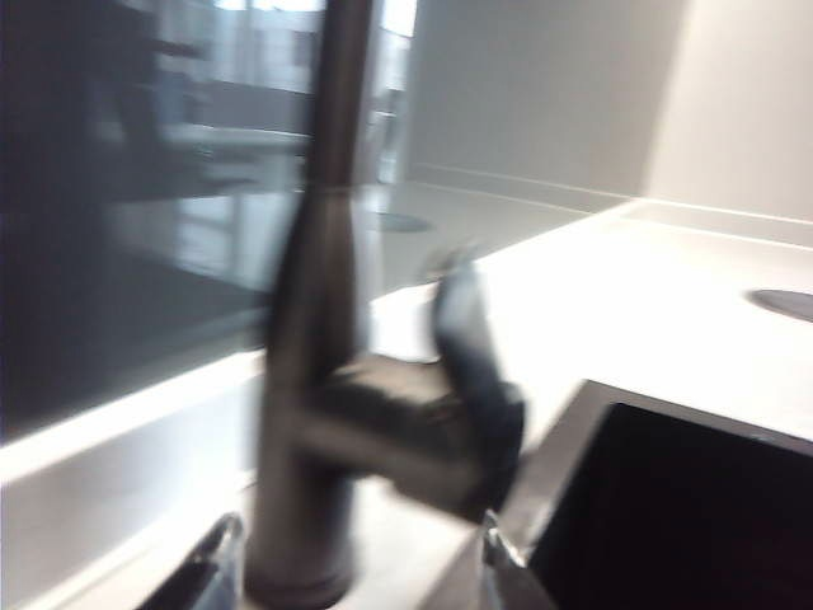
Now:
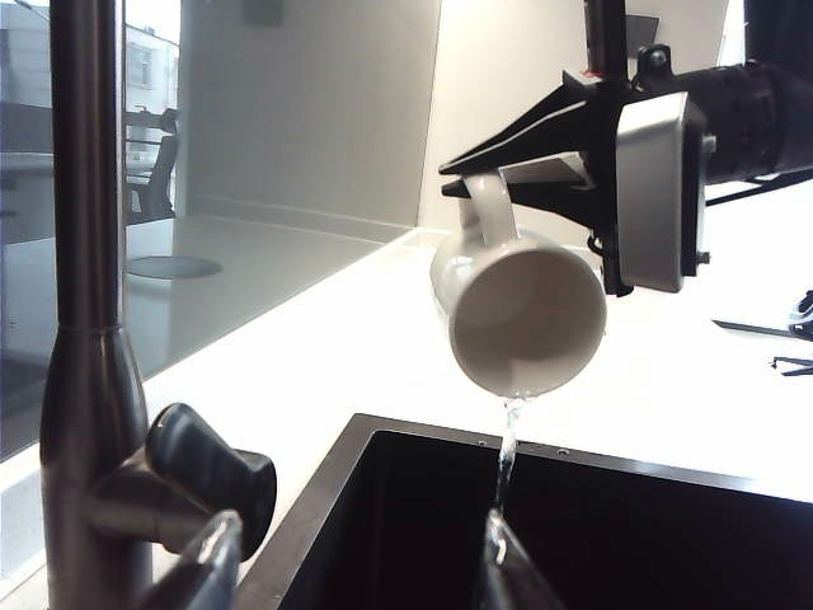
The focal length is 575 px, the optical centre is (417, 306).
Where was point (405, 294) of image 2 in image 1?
[629, 265]
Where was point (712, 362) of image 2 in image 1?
out of view
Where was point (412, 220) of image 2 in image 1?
[634, 190]
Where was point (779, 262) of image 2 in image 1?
out of view
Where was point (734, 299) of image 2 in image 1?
out of view
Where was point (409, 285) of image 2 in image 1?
[632, 256]
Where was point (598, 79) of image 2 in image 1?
out of view
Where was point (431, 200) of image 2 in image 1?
[661, 166]
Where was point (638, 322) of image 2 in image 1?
out of view
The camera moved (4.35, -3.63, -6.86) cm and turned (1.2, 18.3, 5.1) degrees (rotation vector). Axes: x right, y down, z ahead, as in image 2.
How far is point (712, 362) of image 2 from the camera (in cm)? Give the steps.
Same point in image 1: out of view, so can't triangulate
Estimated depth ≈ 77.4 cm
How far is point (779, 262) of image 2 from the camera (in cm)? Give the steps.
Same point in image 1: out of view, so can't triangulate
Estimated depth ≈ 323.0 cm
